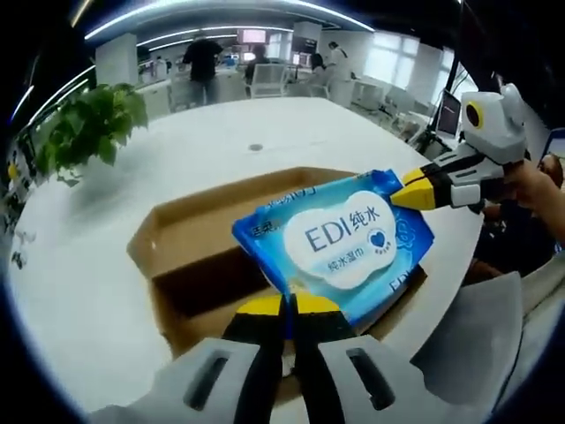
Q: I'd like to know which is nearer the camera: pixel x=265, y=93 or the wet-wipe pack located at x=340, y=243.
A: The wet-wipe pack located at x=340, y=243
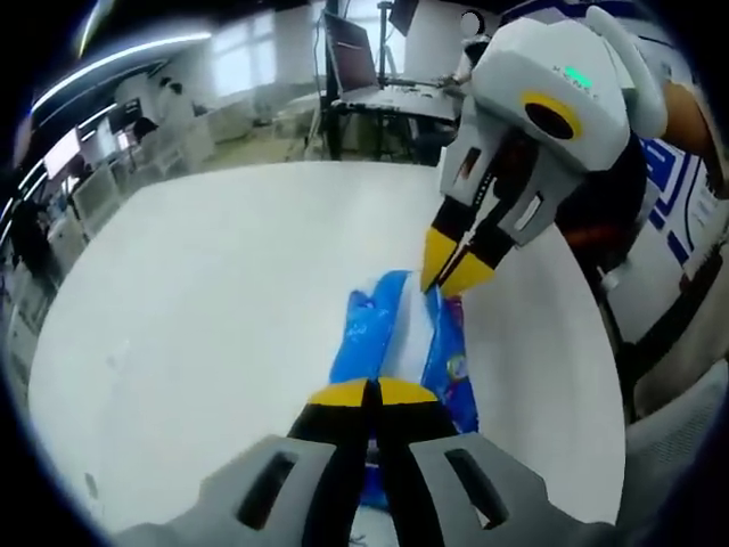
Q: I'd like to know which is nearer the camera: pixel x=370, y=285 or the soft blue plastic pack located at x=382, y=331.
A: The soft blue plastic pack located at x=382, y=331
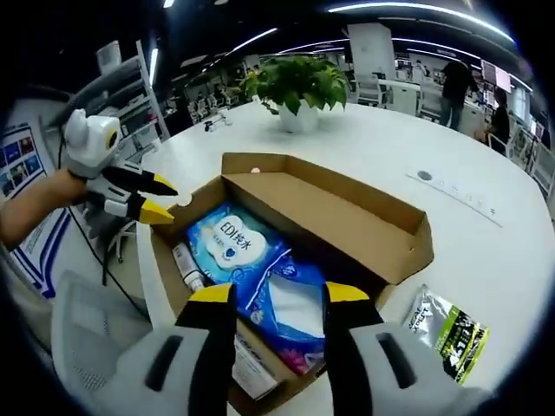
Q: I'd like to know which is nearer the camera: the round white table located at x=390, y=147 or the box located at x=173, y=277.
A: The box
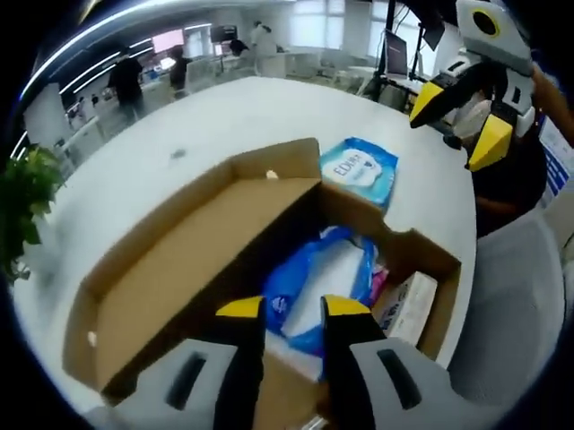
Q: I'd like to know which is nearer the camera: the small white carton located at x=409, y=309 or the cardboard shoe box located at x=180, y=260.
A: The small white carton
